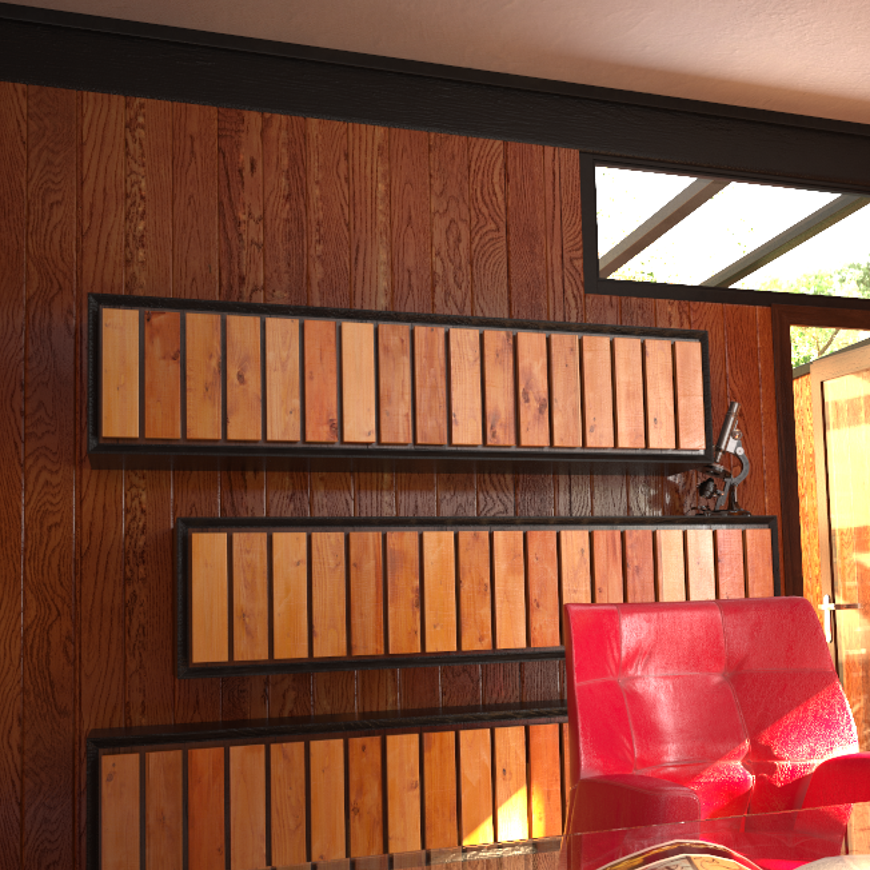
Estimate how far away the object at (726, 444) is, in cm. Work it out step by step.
Endpoints: (731, 402), (723, 514)
Actual span ≈ 33.5 cm
Apparent span = sqrt((731 - 723)^2 + (514 - 402)^2) = 112 px
Focal length ≈ 1180 px
Depth = focal length * actual span / apparent span = 1180 * 33.5 / 112 = 352.9 cm
